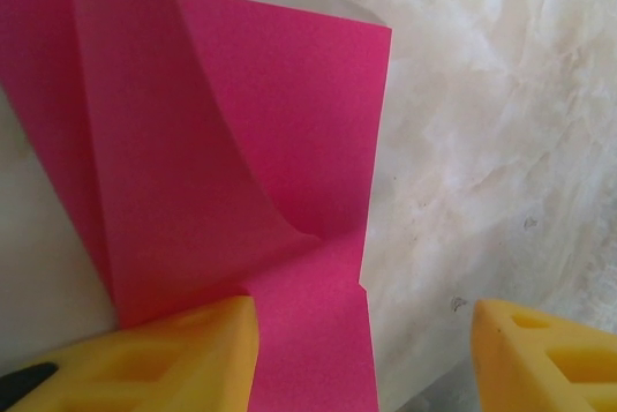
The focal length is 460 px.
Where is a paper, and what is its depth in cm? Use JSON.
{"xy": [211, 92], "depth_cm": 7.2}
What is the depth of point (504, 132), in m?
0.155
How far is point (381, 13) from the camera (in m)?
0.100
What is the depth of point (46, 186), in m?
0.063
